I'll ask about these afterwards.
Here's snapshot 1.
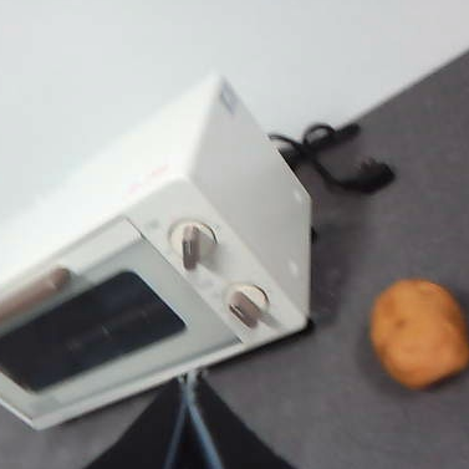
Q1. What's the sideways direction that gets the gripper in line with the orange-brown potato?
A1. right

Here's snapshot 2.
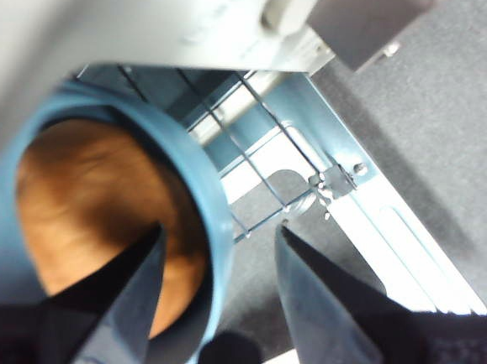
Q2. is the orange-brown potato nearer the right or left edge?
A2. left

